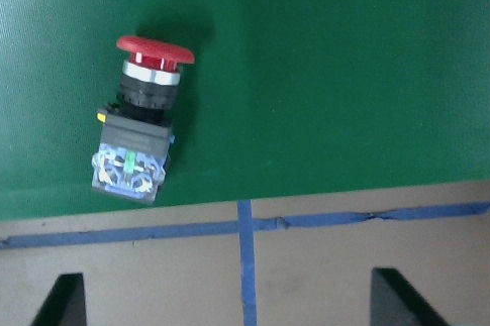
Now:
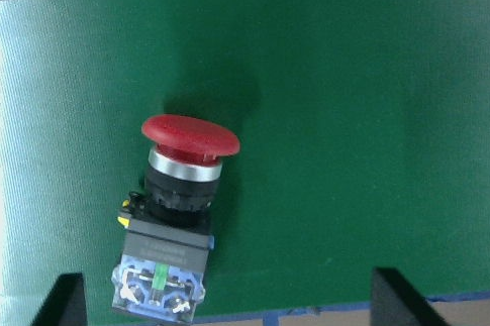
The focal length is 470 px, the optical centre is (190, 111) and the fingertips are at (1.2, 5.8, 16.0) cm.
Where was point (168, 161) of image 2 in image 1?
[136, 68]
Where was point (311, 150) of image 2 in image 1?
[256, 71]
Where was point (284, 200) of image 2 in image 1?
[234, 112]
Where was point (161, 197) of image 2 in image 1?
[130, 96]
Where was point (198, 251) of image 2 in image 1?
[160, 141]
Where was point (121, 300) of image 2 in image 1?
[99, 182]
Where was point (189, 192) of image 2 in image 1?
[152, 92]
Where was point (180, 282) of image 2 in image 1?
[145, 166]
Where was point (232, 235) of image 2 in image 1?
[191, 141]
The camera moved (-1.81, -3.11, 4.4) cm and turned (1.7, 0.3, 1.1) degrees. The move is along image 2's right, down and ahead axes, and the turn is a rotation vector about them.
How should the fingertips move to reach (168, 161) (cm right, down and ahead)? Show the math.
Same point in image 1: (136, 68)
Lens distortion: small
With the camera's turn undone = (136, 68) rotated by (-1.7, -0.3, -1.1) degrees = (133, 83)
Shift in y = 83 - 161 = -78 px
Pixels from centre = 83 - 111 = -28 px
Depth = (focal length * move down - pixels from centre * move ahead) / shift = (470 * (-3.11) - (-28) * 4.4) / (-78) = (-1461.7 - (-123.2)) / (-78) = -1338.5 / (-78) = 17.2 cm
Right of the camera = (x - centre x) * depth / focal length = (168 - 190) * 17.2 / 470 = -0.8 cm
Down from the camera = (y - centre y) * depth / focal length = (161 - 111) * 17.2 / 470 = 1.8 cm
From the fingertips = (right, down, depth) - fingertips = (-0.8, 1.8, 17.2) - (1.2, 5.8, 16.0) = (-2.0, -4.0, 1.2) cm
Between the fingers? no
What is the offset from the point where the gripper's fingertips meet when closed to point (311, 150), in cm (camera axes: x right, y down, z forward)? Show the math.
Same point in image 1: (256, 71)
Lens distortion: small
With the camera's turn undone = (256, 71) rotated by (-1.7, -0.3, -1.1) degrees = (253, 84)
Shift in y = 84 - 150 = -66 px
Pixels from centre = 84 - 111 = -27 px
Depth = (focal length * move down - pixels from centre * move ahead) / shift = (470 * (-3.11) - (-27) * 4.4) / (-66) = (-1461.7 - (-118.8)) / (-66) = -1342.9 / (-66) = 20.3 cm
Right of the camera = (x - centre x) * depth / focal length = (311 - 190) * 20.3 / 470 = 5.2 cm
Down from the camera = (y - centre y) * depth / focal length = (150 - 111) * 20.3 / 470 = 1.7 cm
From the fingertips = (right, down, depth) - fingertips = (5.2, 1.7, 20.3) - (1.2, 5.8, 16.0) = (4.0, -4.1, 4.3) cm
Between the fingers? no
